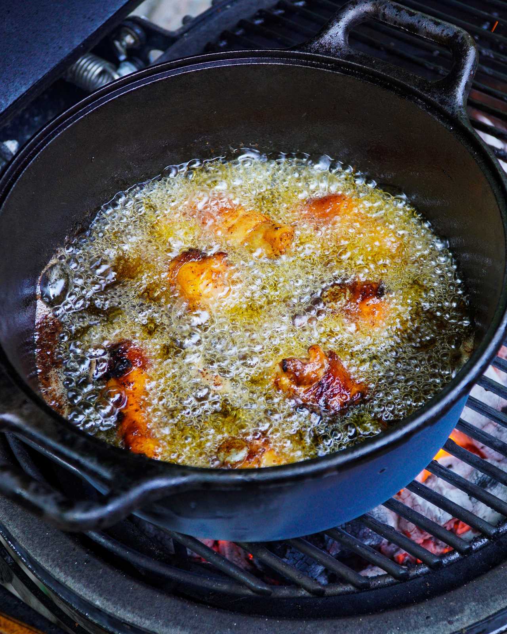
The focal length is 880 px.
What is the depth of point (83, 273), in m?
0.519
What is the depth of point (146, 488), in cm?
34.9
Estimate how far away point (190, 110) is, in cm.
53.6
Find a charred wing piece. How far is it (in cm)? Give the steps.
Location: (134, 396)
Opposite edges: (122, 341), (141, 453)
Size in pixels = √((141 - 122)² + (453 - 341)²) = 114 px
Actual size ≈ 6.0 cm
Distance = focal length · actual size / size in pixels = 880 · 6.0 / 114 = 46.3 cm
